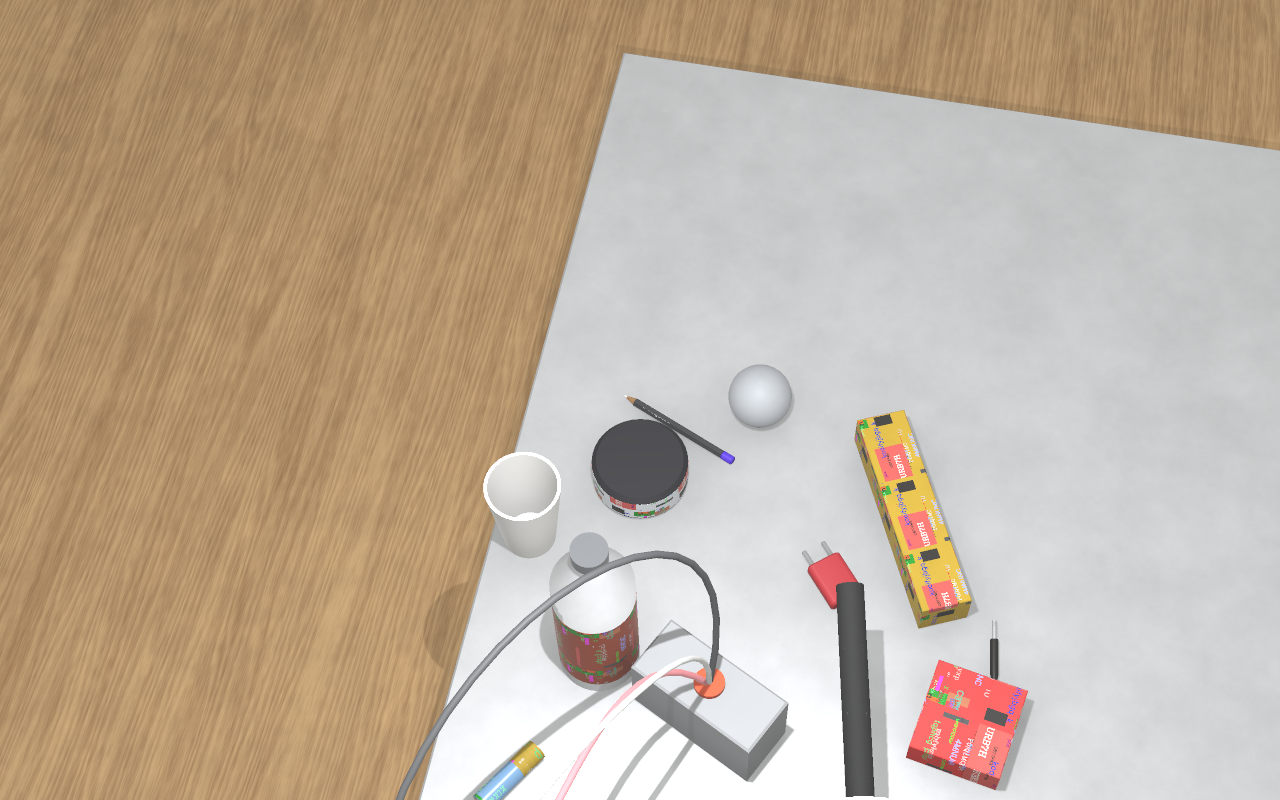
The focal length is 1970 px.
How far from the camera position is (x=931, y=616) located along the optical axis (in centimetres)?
166.1

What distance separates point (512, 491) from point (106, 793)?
0.96 metres

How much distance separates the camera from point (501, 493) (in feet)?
5.56

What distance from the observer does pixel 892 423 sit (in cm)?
173.8

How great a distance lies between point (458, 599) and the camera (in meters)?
2.51

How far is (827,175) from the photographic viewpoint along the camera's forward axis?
6.299ft

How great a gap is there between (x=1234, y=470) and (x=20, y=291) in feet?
5.70

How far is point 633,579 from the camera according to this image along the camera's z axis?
5.087 ft

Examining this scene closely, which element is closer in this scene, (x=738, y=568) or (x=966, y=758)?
(x=966, y=758)

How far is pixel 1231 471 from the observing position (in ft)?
5.74

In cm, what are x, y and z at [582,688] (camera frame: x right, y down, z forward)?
(-4.8, 24.3, 165.9)

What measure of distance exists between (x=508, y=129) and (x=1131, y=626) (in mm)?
1479

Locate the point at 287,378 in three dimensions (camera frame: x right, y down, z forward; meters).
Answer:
(-0.479, -0.029, 2.682)

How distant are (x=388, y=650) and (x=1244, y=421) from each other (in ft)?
3.77

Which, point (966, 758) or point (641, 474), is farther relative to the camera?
point (641, 474)

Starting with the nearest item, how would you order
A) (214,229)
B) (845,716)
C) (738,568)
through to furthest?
(845,716) < (738,568) < (214,229)

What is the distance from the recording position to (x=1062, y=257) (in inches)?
73.46
